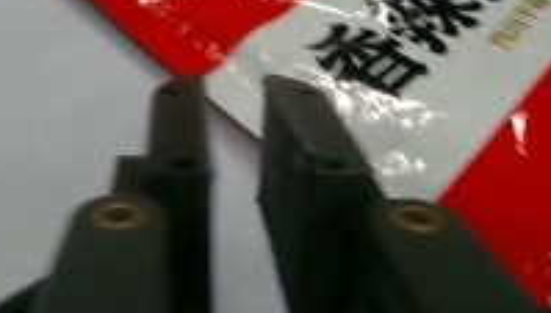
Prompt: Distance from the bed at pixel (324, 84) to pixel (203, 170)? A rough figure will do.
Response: I don't see any bed in this image.

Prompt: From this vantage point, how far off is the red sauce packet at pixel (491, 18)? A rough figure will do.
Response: 17 centimeters.

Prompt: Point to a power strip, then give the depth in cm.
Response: No power strip in view, so I can't say.

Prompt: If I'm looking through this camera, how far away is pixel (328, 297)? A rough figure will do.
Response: 9 centimeters or so.

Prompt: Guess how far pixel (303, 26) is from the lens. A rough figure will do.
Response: I'd estimate 16 centimeters.

